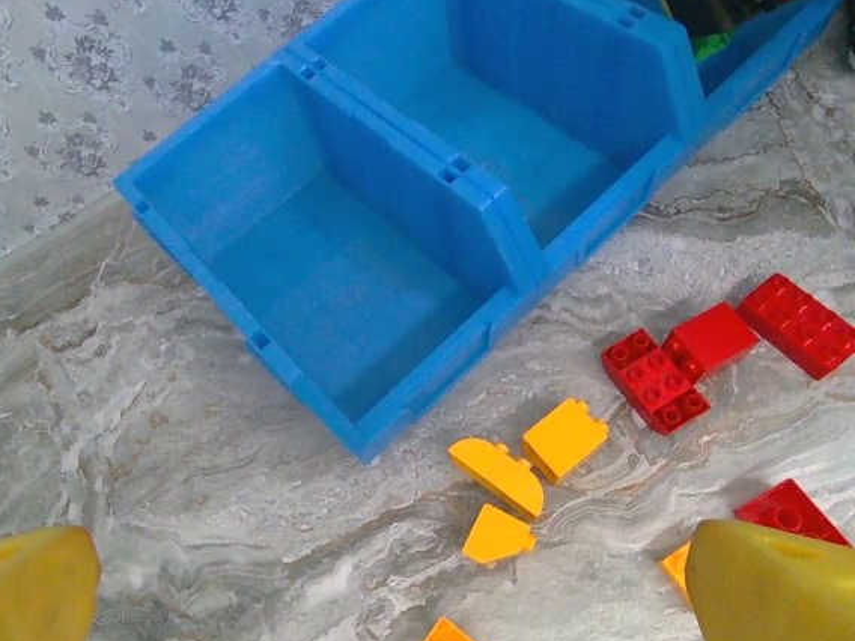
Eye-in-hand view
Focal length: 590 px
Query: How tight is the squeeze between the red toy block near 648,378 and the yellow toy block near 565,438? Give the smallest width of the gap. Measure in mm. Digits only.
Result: 27
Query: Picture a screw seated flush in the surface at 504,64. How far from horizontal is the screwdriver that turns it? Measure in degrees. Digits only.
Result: 3
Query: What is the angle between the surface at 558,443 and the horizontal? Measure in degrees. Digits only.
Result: 0
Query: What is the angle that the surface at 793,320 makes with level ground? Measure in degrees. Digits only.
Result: 9
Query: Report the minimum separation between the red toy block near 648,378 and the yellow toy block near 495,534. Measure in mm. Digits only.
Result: 97
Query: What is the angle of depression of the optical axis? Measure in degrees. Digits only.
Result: 64
